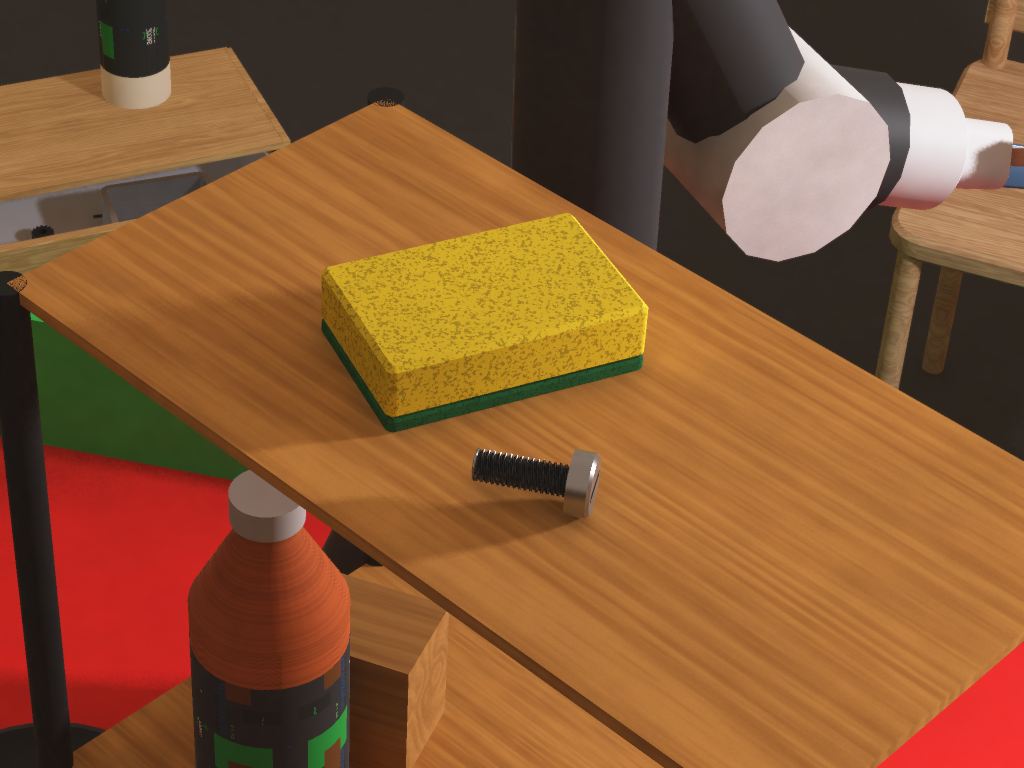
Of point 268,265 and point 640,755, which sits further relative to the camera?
point 640,755

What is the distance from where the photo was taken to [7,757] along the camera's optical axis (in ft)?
4.55

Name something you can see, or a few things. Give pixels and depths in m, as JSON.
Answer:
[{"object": "bottle", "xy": [269, 641], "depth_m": 0.940}, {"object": "sponge", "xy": [481, 321], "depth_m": 0.849}]

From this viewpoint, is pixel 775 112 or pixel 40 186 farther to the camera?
pixel 40 186

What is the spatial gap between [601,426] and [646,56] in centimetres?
27.9

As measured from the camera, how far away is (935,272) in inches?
129.52

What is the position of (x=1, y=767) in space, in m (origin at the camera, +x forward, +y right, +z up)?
(1.387, -0.296, -0.222)

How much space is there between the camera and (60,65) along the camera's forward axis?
3.60 metres

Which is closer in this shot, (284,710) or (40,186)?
(284,710)

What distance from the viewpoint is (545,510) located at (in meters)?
0.82

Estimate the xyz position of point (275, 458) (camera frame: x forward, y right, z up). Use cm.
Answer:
(83.0, -8.2, -2.6)

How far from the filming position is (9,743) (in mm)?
1387

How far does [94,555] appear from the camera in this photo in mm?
1569

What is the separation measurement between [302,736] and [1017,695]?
2.205ft

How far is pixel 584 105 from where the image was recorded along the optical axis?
1085 mm

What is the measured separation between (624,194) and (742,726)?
0.43 meters

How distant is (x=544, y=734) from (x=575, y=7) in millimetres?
329

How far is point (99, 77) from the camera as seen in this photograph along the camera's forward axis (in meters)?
2.68
